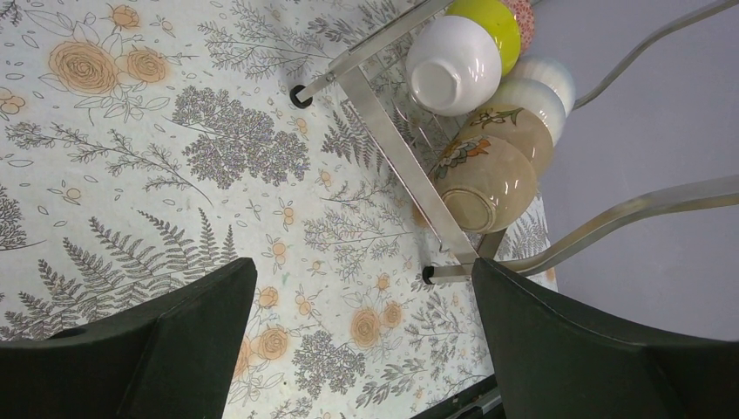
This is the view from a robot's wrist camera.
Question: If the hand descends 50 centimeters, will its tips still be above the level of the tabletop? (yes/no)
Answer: no

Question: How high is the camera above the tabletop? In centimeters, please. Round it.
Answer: 31 centimeters

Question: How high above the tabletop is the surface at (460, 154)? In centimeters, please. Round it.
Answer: 10 centimeters

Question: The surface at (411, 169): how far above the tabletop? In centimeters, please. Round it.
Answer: 7 centimeters

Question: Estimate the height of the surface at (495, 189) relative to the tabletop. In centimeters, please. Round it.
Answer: 13 centimeters

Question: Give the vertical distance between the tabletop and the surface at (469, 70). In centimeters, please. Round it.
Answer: 12 centimeters

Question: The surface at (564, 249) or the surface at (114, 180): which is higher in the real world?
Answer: the surface at (564, 249)

